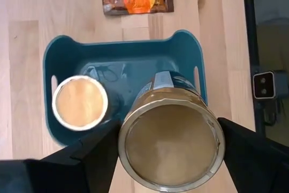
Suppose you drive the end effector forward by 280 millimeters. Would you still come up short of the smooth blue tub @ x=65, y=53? No.
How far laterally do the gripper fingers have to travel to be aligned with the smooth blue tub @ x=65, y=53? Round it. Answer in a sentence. Measured sideways from the fingers, the position of the smooth blue tub @ x=65, y=53 is 0.13 meters left.
